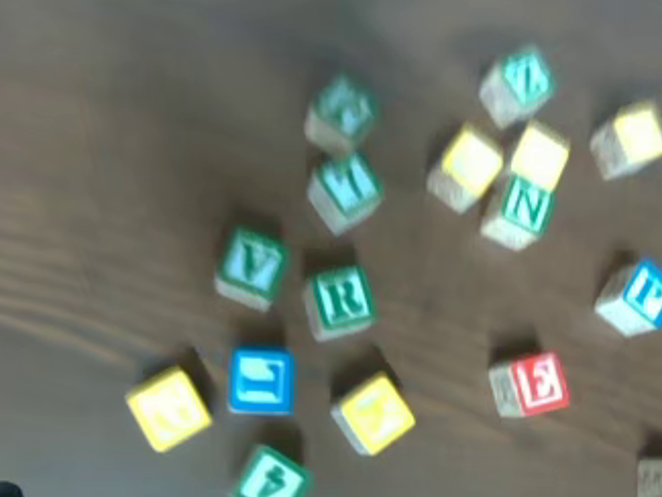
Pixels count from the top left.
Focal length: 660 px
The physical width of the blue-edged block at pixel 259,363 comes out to three centimetres.
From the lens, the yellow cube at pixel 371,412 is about thirty-four centimetres away.
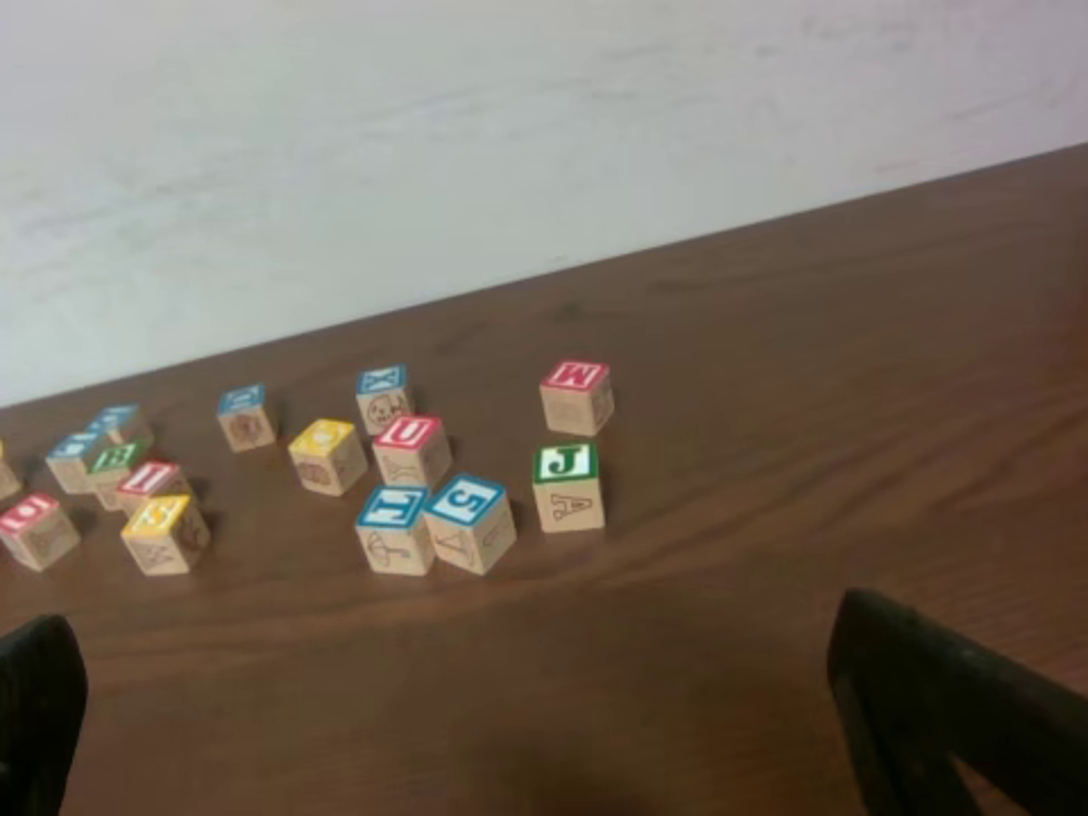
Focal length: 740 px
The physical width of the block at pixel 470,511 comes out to four centimetres.
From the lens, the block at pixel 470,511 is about thirty-three centimetres away.
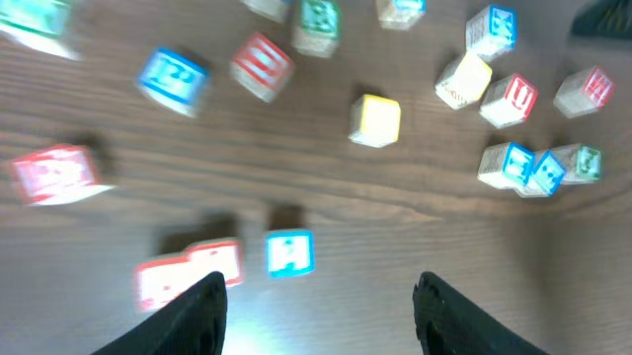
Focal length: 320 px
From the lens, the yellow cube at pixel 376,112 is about twenty-five centimetres away.
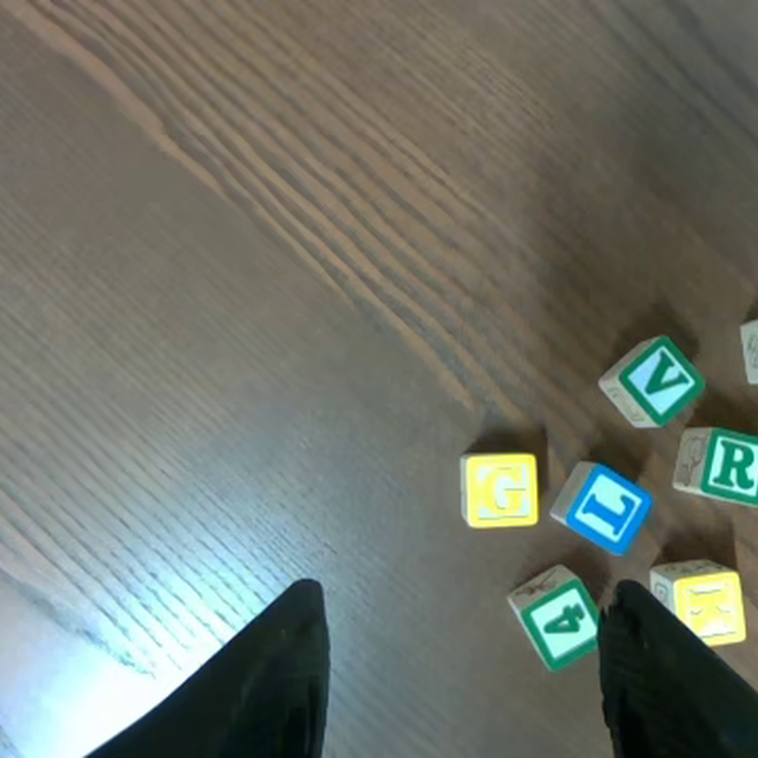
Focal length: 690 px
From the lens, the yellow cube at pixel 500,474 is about twenty-nine centimetres away.
